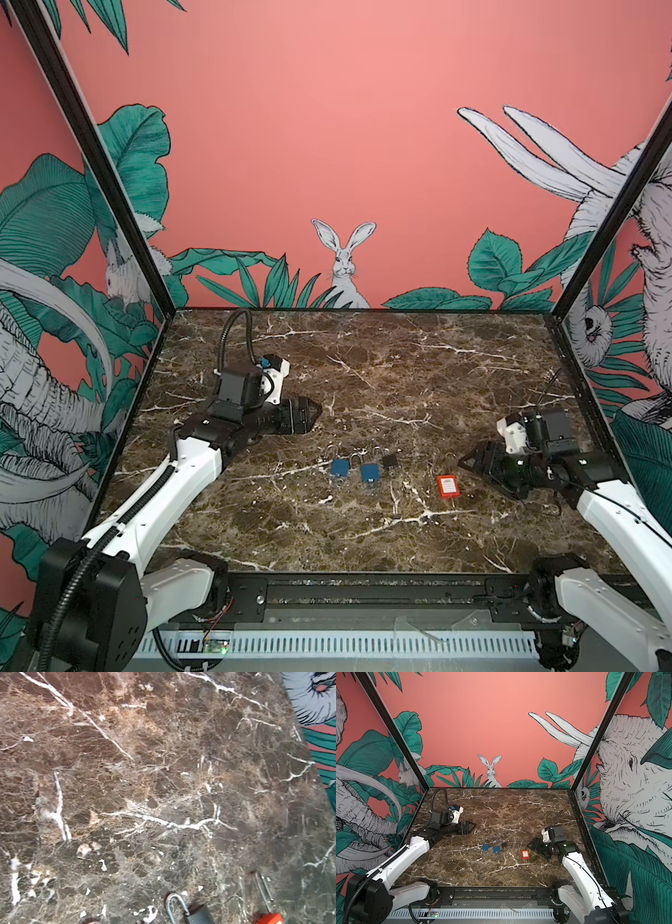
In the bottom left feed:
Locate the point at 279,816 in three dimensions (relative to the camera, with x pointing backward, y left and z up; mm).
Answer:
(-511, -195, -36)

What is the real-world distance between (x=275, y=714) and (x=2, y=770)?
577 millimetres

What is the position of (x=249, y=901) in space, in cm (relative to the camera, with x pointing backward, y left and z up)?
(-38.6, -11.3, -14.1)

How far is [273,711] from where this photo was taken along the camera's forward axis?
0.638 m

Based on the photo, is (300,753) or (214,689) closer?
(214,689)

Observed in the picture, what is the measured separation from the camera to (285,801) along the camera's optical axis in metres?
0.543

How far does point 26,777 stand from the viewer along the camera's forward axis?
0.241 meters

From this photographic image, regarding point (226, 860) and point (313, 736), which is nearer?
point (226, 860)

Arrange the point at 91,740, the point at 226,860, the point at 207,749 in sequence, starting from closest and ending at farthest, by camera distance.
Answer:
the point at 91,740, the point at 226,860, the point at 207,749

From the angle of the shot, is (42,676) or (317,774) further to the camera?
(317,774)

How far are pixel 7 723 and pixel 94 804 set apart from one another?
0.380ft

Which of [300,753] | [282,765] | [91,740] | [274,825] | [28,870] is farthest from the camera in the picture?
[300,753]

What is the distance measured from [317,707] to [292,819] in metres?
0.360

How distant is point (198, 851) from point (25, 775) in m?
0.231

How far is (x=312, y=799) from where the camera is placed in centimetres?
61.6

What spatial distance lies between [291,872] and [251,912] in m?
0.138

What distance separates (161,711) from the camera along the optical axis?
0.405m

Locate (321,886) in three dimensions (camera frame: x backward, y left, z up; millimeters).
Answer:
(-524, -278, -158)

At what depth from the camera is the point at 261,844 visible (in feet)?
1.476

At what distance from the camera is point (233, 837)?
0.412m

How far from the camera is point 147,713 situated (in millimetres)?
383

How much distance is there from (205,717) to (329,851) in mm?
372

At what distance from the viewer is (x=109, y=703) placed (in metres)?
0.344
